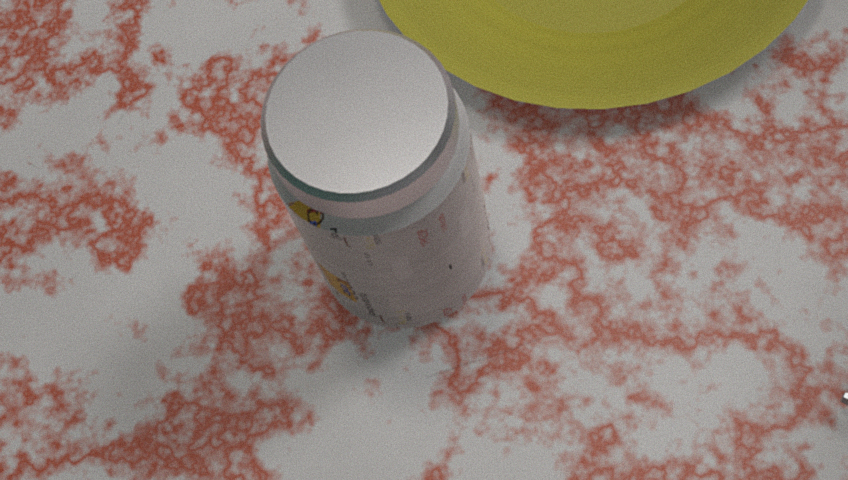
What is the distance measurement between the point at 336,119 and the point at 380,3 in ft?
0.512

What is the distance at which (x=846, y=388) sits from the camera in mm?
427

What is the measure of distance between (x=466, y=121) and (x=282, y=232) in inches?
4.64

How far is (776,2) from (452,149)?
17.1 centimetres

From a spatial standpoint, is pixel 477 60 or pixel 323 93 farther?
pixel 477 60

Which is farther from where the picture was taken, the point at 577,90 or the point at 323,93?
the point at 577,90

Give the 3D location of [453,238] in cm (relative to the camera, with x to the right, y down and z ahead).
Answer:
(0.9, 0.0, 40.3)

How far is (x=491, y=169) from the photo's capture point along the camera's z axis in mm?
477

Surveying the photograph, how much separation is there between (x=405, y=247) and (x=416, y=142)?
39 mm

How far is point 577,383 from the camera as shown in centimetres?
44.0

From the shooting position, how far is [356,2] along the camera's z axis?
515 mm

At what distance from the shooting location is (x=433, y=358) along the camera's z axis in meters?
0.450

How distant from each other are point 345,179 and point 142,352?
144 millimetres

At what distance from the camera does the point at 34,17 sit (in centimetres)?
53.3

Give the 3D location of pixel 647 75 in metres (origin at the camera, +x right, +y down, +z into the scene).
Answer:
(0.082, -0.061, 0.469)

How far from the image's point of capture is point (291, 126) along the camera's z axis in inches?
14.59

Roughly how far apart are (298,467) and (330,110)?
0.137m

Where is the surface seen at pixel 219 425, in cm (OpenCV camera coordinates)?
(-7.2, 6.6, 45.0)

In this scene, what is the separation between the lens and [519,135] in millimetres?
481

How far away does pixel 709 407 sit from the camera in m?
0.430
